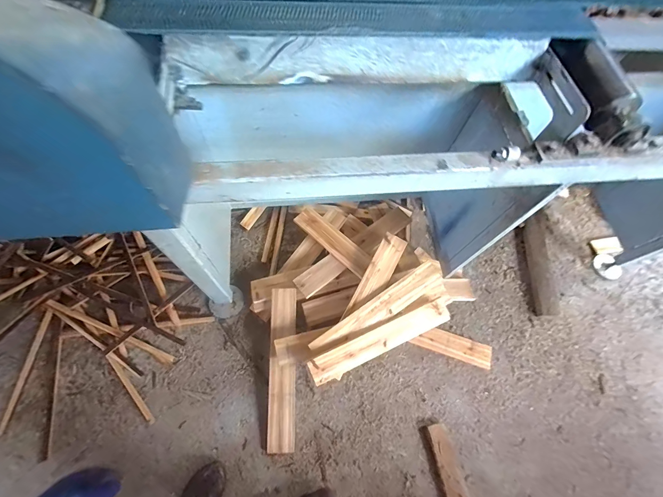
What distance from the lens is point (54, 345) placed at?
1008mm

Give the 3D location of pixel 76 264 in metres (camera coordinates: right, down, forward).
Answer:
(-0.852, 0.053, 1.043)

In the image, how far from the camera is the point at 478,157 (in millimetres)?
541

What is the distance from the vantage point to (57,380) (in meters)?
0.968

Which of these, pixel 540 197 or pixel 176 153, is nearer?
pixel 176 153

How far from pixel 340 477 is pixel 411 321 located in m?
0.521

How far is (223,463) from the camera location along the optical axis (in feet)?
3.066

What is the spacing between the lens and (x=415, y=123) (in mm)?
898

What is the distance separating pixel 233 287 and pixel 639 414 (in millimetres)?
1521

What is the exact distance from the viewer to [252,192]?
511 mm

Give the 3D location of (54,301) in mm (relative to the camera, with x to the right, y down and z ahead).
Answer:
(-896, 170, 1011)

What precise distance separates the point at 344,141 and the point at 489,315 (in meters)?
0.872

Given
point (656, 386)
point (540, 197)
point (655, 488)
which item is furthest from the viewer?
point (656, 386)

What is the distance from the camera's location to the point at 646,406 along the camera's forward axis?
1.115 meters

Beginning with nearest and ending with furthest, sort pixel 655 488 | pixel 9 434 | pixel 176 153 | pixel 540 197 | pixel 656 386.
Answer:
pixel 176 153 < pixel 540 197 < pixel 9 434 < pixel 655 488 < pixel 656 386

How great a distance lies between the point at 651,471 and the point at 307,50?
1.621 m

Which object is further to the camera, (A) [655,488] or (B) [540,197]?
(A) [655,488]

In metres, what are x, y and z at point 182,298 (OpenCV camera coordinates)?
(-0.530, 0.179, 1.112)

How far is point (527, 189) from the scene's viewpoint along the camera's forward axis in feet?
2.254

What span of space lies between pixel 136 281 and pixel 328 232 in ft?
2.261

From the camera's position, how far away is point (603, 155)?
53.7cm

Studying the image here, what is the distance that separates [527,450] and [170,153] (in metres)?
1.342

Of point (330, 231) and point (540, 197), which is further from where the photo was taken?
point (330, 231)
